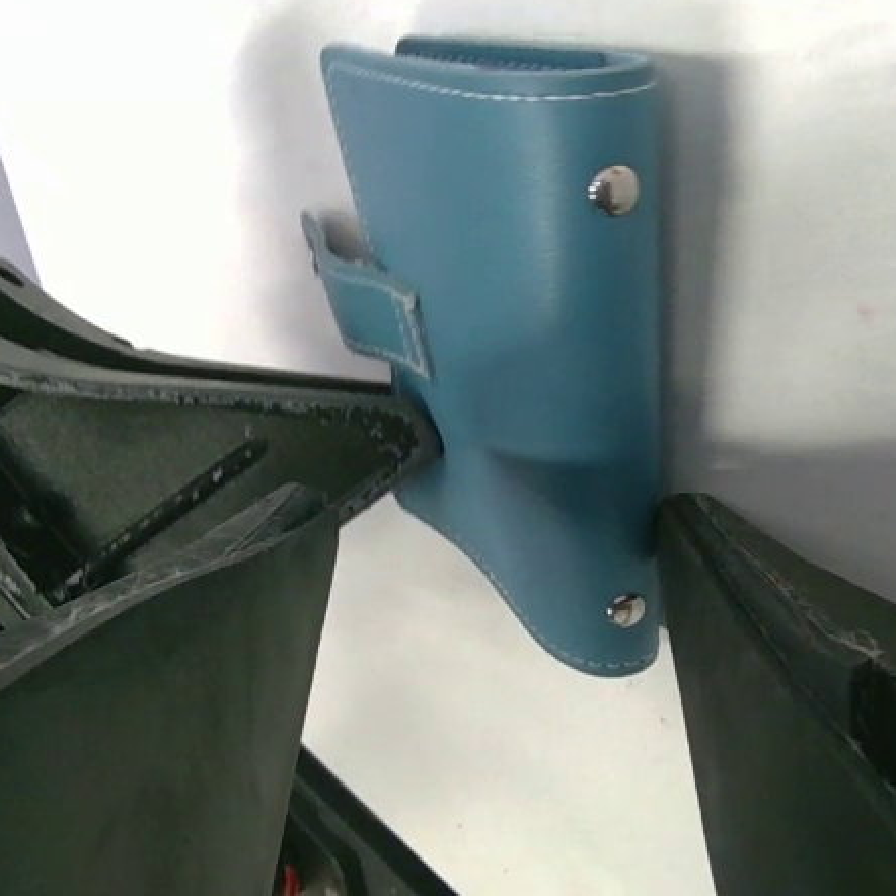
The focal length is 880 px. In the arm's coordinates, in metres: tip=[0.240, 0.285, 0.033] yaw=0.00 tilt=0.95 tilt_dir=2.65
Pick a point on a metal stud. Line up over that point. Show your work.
Metal stud: at (615, 187)
Going straight down, the gripper lands at: (537, 493)
Offset right in the picture ≈ 0.010 m
Offset up in the picture ≈ 0.056 m
Picture right, in the arm's axes = (cos(yaw), sin(yaw)) = (cos(0.00), sin(0.00)) = (1.000, 0.000)
Picture up, in the arm's axes = (-sin(yaw), cos(yaw)) = (0.000, 1.000)
Move = offset right * picture right + offset up * picture up = 0.010 * (1.000, 0.000) + 0.056 * (0.000, 1.000) = (0.010, 0.056) m
Goal = tip + move = (0.240, 0.285) + (0.010, 0.056) = (0.250, 0.341) m
Distance to move = sqrt(0.010^2 + 0.056^2) = 0.057 m
Lined up before the move (within 0.02 m)? 0.057 >= 0.02, so no
